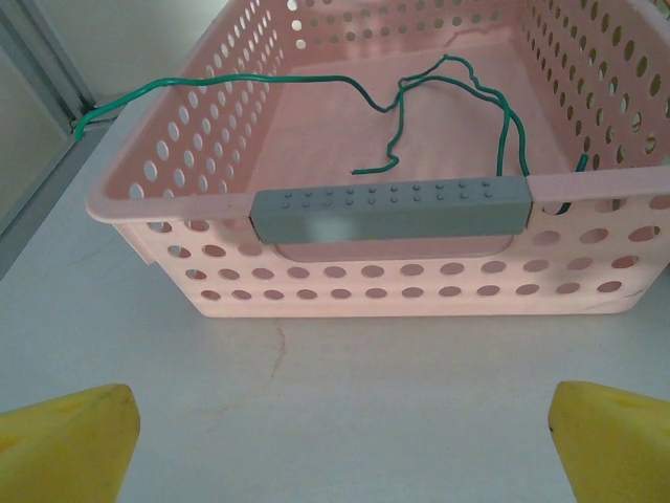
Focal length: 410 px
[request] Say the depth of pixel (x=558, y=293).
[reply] Approximately 15.8 centimeters.
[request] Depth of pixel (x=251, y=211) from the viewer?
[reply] Approximately 12.9 centimeters.
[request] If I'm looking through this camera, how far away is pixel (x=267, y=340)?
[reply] Approximately 19.0 centimeters.
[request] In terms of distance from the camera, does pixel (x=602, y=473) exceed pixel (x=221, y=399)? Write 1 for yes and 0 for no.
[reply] 0
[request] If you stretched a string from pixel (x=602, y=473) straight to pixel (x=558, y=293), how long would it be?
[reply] Approximately 9.2 centimeters.
